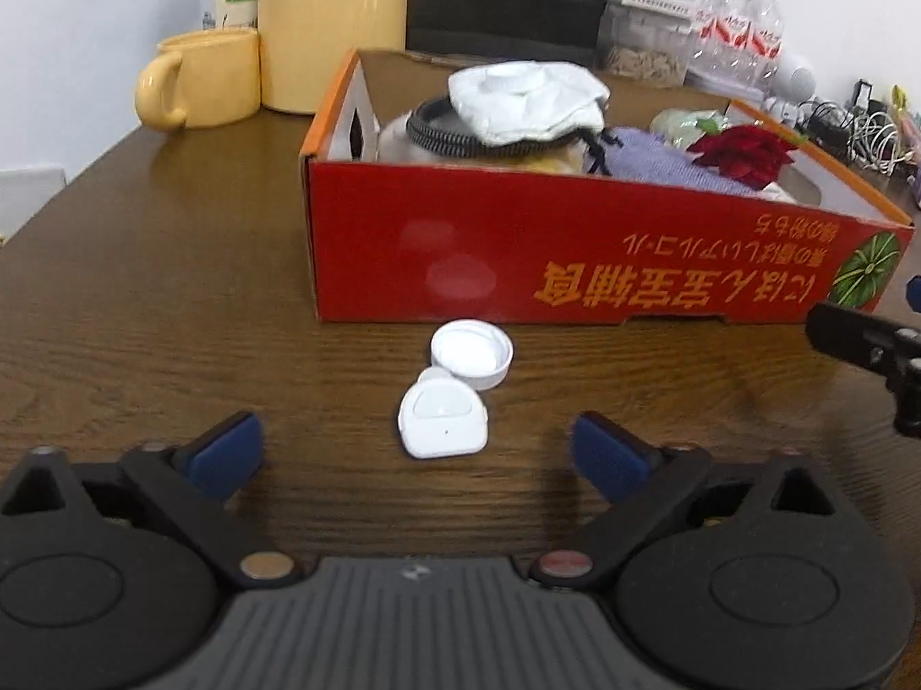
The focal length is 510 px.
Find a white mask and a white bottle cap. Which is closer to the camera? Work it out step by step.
White mask: at (524, 98), depth ≈ 22.2 cm
White bottle cap: at (471, 352), depth ≈ 18.1 cm
Comparison: 18.1 < 22.2
Closer to the camera: white bottle cap
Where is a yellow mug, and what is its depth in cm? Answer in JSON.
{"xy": [203, 74], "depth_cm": 37.3}
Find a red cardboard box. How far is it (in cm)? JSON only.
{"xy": [593, 252], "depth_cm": 18.3}
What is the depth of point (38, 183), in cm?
71.8
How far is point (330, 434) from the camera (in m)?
0.160
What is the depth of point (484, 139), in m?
0.206
